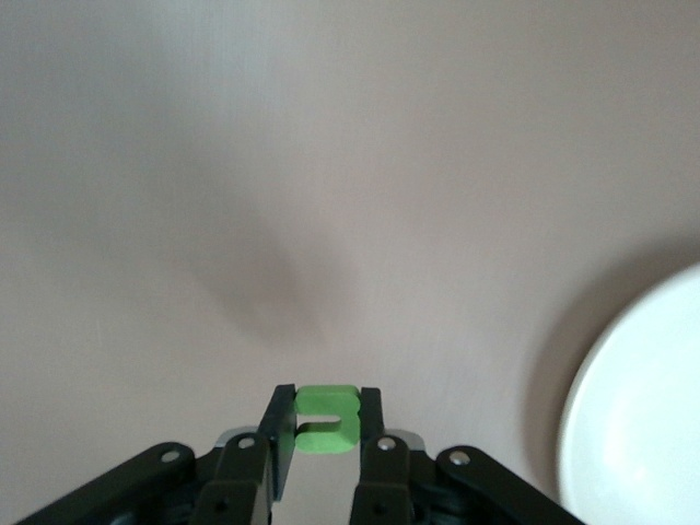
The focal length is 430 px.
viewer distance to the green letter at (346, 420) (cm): 15.1
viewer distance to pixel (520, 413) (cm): 23.2
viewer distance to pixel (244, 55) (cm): 20.2
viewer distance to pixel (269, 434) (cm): 12.6
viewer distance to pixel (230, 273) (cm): 21.2
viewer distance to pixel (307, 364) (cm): 22.0
